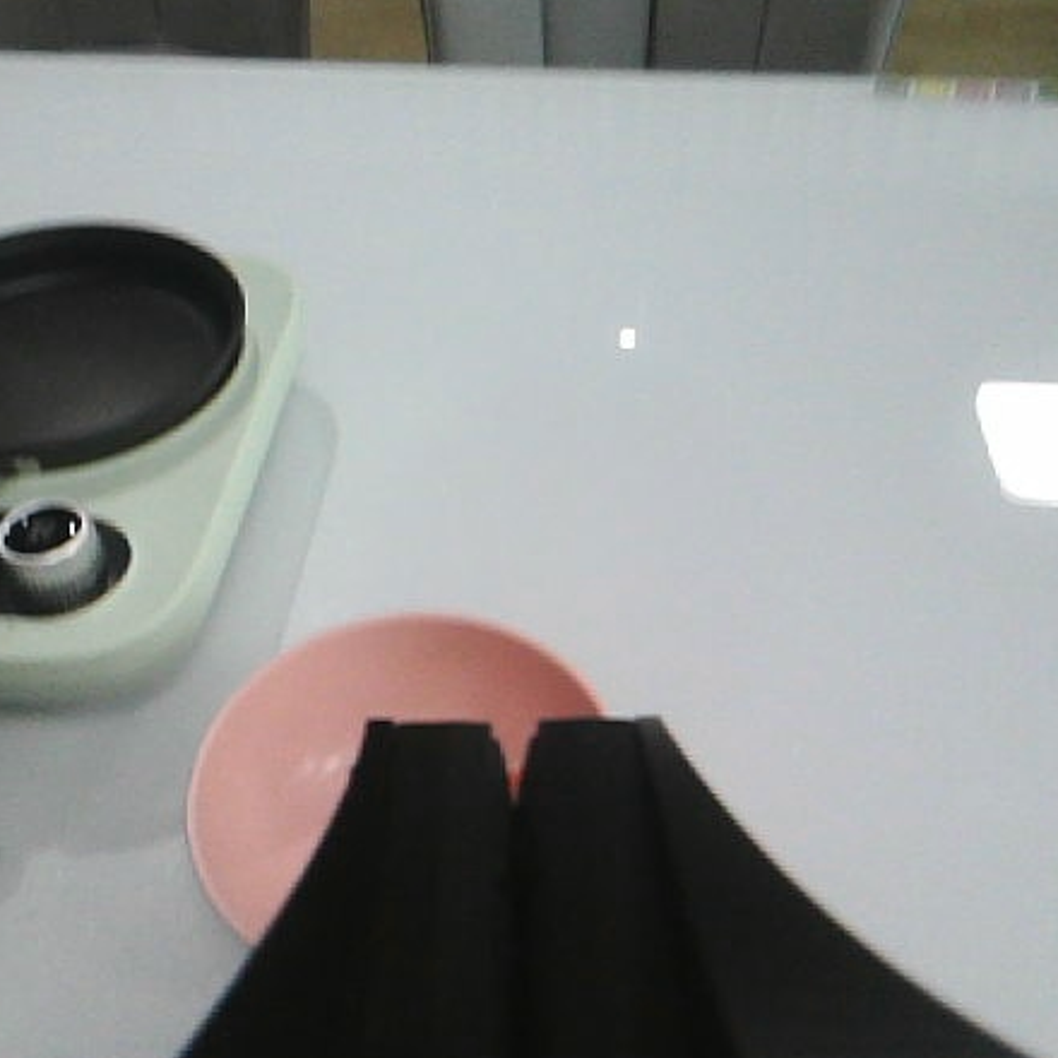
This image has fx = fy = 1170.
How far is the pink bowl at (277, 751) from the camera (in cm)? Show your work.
Real size ≈ 12.6 cm
Opposite edges: (190, 845), (524, 641)
Apparent size = √((524 - 190)² + (845 - 641)²) = 391 px
Depth = focal length × real size / apparent size = 1170 × 12.6 / 391 = 37.7 cm
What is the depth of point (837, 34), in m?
1.052
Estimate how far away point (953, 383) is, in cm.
59.8
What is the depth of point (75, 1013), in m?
0.373
